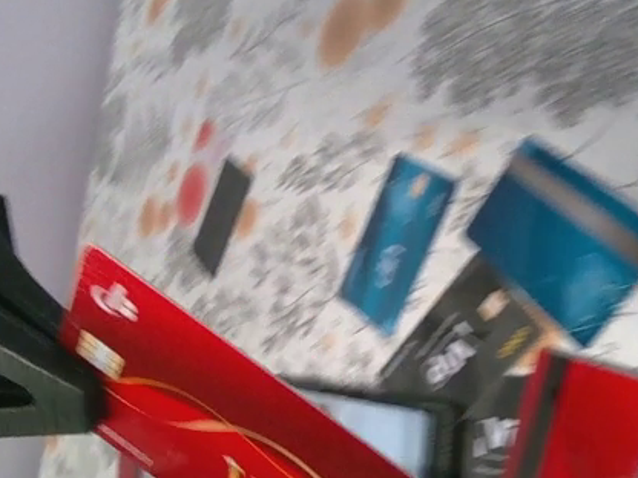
Locate the red VIP card at (x=224, y=432) first; is the propped-up red card at (x=589, y=408) on its left or right side in the image?
=> right
If a person carried the propped-up red card at (x=589, y=408) to the red VIP card at (x=224, y=432), would they be moving it farther from the camera or closer to the camera?
=> closer
As the image shows it, is the red VIP card at (x=224, y=432) left or right of the large blue VIP card at (x=557, y=233)?
=> left
What is the depth of the large blue VIP card at (x=557, y=233) relative to the red VIP card at (x=224, y=432), as seen from the camera: closer or farther?
=> farther
